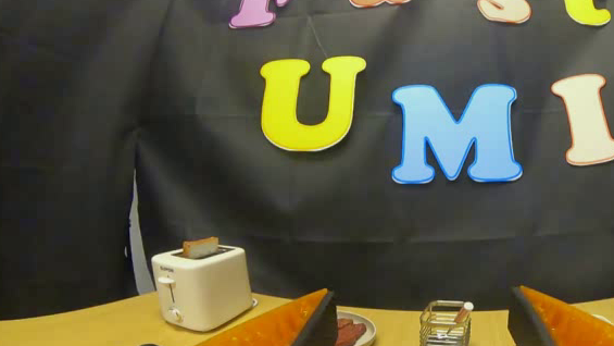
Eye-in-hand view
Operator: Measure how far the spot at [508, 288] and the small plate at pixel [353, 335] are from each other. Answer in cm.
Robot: Best guess: 40.9 centimeters.
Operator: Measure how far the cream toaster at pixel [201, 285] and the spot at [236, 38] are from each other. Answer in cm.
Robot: Best guess: 92.0 centimeters.
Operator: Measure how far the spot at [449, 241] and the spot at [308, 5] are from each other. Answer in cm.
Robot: Best guess: 94.2 centimeters.
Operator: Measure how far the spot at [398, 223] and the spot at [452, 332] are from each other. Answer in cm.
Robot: Best guess: 40.3 centimeters.
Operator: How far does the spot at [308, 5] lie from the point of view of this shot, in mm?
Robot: It's roughly 1077 millimeters from the lens.
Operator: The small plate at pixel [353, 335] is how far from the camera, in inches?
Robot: It's roughly 22.0 inches from the lens.
